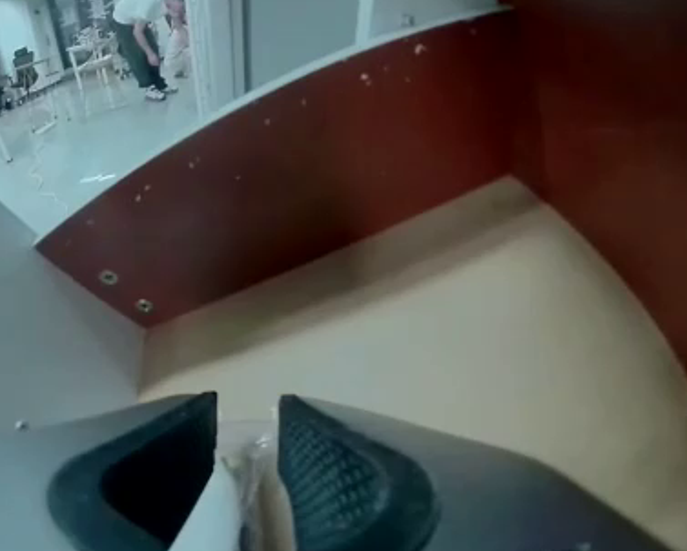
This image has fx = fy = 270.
more distant: the spot at column 296, row 155 or the spot at column 374, row 205 - The spot at column 374, row 205.
the spot at column 323, row 241 depth estimate - 151 mm.
the spot at column 237, row 259 depth (from camera) - 141 mm.
camera-nearest of the spot at column 352, row 15 and the spot at column 283, row 250 - The spot at column 283, row 250.
the spot at column 312, row 327 range from camera - 138 mm.
the spot at column 296, row 155 distance from the spot at column 323, row 241 - 53 mm.
